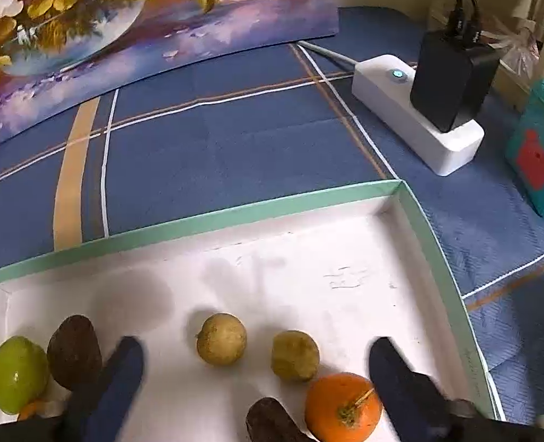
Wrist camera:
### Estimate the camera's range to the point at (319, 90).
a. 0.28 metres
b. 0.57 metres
a

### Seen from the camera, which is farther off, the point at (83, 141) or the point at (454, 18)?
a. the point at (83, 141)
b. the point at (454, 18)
a

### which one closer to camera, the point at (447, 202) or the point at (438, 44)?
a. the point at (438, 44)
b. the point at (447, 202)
a

